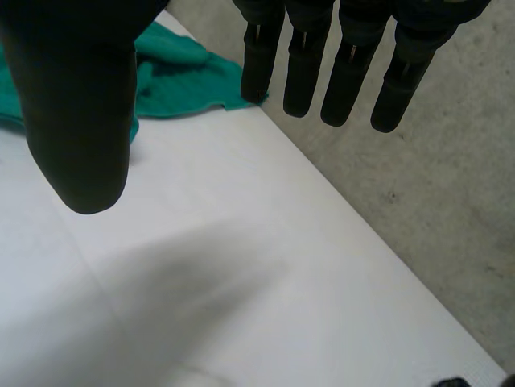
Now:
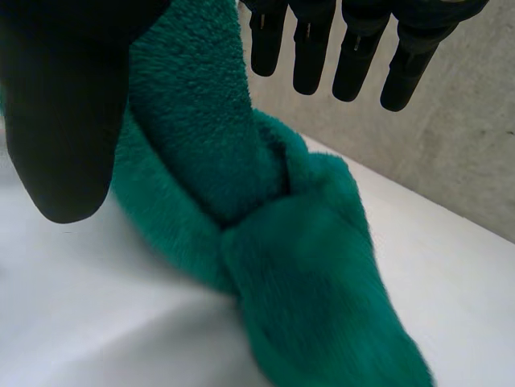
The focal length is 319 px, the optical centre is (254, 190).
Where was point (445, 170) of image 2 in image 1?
[343, 153]
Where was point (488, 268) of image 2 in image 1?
[330, 242]
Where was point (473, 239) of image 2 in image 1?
[337, 217]
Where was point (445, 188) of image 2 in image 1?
[338, 169]
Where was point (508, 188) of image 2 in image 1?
[384, 182]
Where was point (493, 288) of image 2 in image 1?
[320, 256]
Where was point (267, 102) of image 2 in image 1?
[211, 38]
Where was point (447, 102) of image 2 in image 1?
[363, 92]
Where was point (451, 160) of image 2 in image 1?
[350, 145]
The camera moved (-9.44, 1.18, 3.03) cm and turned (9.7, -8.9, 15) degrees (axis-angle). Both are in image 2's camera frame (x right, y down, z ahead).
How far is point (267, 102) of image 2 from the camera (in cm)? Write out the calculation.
In image 1: (211, 38)
Lens distortion: small
Corrected for the turn = (211, 38) rotated by (-9.7, 8.9, -15) degrees = (233, 110)
Parallax in x = 233 − 267 = -34 px
Pixels from centre = 233 − 254 = -21 px
Depth = (focal length × move right − pixels from centre × move ahead) / parallax = (319 × (-9.44) − (-21) × 3.03) / (-34) = (-3011.36 − (-63.63)) / (-34) = -2947.73 / (-34) = 86.7 cm
